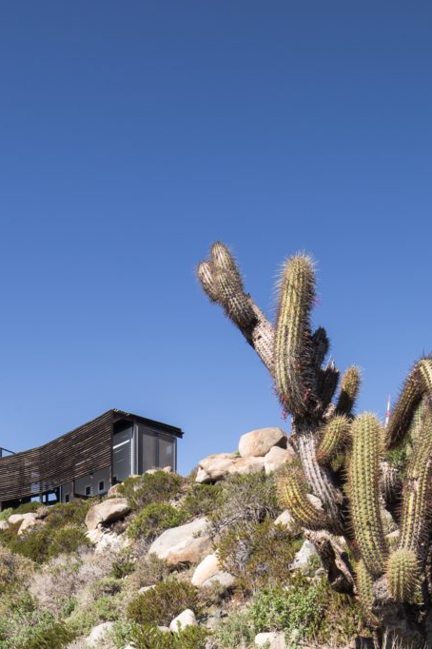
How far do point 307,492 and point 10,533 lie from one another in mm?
16141

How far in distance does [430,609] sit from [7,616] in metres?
8.87

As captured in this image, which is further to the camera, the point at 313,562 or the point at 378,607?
the point at 313,562

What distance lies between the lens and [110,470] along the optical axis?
28026 mm

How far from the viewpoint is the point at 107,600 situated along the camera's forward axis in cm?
1181

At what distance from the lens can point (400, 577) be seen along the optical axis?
602 centimetres

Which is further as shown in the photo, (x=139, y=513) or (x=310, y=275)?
(x=139, y=513)

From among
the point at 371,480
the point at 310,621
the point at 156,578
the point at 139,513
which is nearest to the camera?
the point at 371,480

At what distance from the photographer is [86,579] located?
545 inches

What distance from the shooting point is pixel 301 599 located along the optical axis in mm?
8435

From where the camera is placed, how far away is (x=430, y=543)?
6715 mm

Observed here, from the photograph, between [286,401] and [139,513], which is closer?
[286,401]

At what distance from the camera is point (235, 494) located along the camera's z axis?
13.4 m

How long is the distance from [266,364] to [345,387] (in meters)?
0.93

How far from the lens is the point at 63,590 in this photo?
1367 centimetres

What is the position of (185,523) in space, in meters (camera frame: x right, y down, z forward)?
(-0.65, 4.18, 15.02)

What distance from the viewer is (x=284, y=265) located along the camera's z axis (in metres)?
7.41

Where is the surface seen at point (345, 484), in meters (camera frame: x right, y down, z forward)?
(1.19, 1.49, 6.73)

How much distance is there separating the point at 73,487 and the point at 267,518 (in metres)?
19.5

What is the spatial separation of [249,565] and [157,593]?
1.40m

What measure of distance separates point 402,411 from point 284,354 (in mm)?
1300

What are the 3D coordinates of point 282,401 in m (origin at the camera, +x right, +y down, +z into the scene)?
(0.63, 0.76, 7.04)

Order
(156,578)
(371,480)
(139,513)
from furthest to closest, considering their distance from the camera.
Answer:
(139,513) > (156,578) > (371,480)
